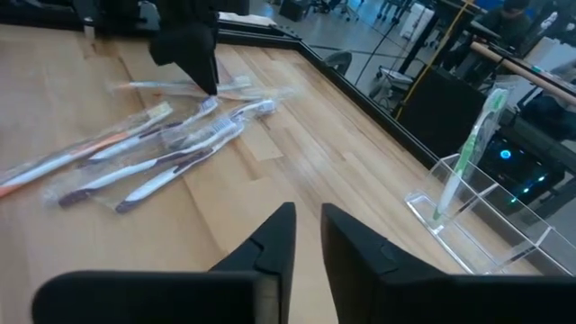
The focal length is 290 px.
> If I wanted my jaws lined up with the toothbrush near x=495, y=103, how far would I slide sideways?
I'd say 0.253 m right.
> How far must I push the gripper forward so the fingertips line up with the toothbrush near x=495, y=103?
I'd say 0.274 m.
